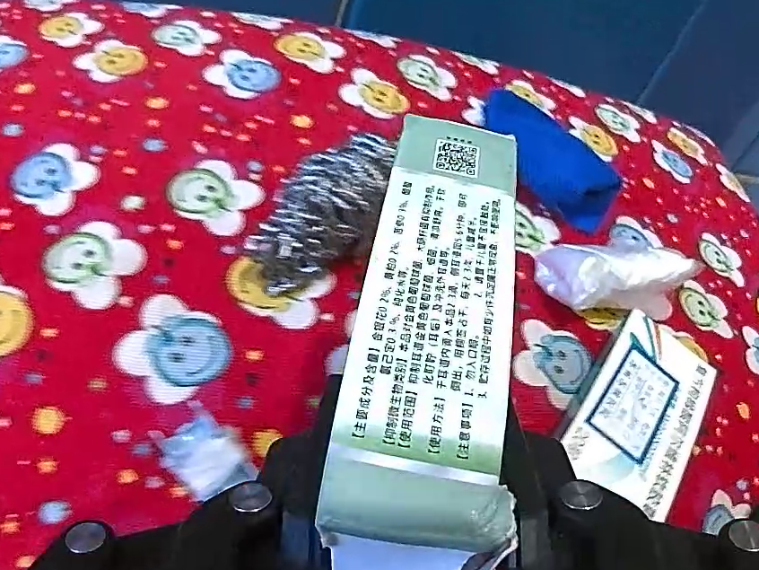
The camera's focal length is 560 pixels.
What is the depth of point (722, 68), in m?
0.76
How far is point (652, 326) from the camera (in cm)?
22.0
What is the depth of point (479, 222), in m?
0.10
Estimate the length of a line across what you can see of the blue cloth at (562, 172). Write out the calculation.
Actual span ~ 8.1 cm
Edges: (484, 111), (608, 208)
Span in pixels = sqrt((608 - 484)**2 + (208 - 111)**2) = 157 px
